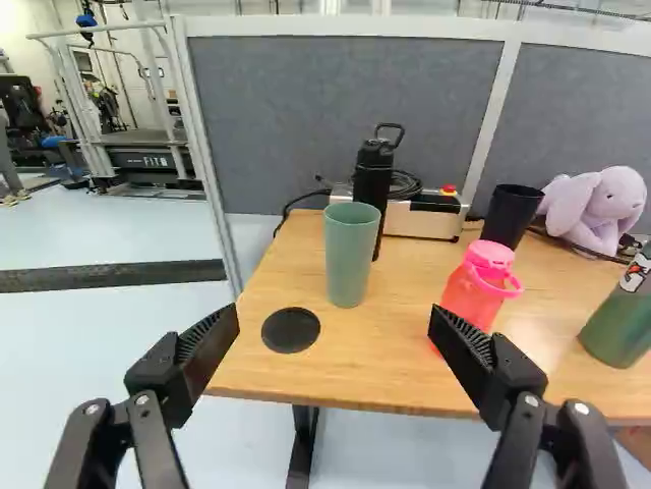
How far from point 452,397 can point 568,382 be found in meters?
0.169

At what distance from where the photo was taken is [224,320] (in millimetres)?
158

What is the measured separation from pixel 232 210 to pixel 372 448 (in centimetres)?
95.8

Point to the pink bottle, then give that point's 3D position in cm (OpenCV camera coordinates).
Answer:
(476, 291), at (16.4, 4.3, 27.7)

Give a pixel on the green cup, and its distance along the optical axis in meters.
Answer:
(352, 257), 0.367 meters

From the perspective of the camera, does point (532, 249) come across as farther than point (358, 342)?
Yes

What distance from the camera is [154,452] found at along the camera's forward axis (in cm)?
8.3

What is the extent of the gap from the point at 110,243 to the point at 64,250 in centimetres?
30.8

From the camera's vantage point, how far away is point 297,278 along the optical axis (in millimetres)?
497

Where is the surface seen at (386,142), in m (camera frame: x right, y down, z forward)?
(0.097, -0.208, 0.449)

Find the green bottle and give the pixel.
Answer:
(623, 322)

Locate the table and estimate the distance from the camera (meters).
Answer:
(381, 365), 0.339 meters

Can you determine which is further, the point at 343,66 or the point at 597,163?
the point at 597,163

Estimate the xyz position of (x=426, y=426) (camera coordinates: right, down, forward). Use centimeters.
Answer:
(33.2, 61.5, 86.1)

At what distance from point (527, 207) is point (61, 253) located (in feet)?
9.045

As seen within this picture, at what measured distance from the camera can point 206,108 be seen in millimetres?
721

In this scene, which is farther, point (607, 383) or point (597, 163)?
point (597, 163)

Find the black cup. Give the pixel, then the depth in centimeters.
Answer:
(511, 214), 48.6 centimeters

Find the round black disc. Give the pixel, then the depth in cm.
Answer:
(292,330), 38.4 cm

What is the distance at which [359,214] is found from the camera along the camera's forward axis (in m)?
0.412

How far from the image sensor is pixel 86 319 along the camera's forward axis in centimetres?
125.3

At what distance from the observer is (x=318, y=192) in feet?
2.377

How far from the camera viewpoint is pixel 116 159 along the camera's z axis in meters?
2.572
